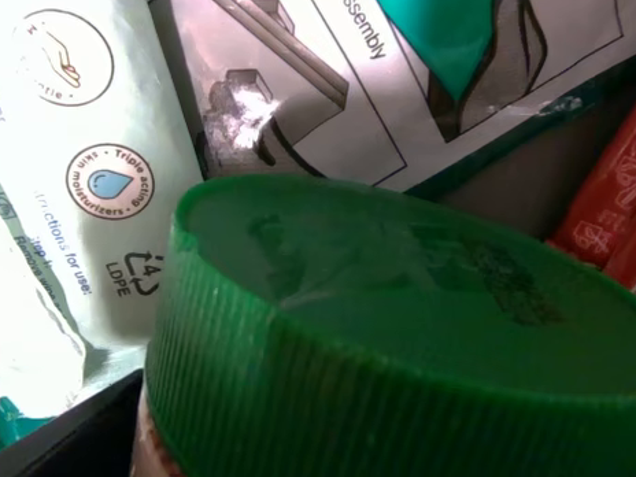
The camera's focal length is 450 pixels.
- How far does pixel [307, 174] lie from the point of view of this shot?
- 8.6 centimetres
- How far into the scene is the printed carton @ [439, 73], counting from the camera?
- 8.1 centimetres
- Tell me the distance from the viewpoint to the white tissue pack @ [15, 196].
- 6.8 centimetres
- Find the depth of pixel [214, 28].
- 7.7 centimetres
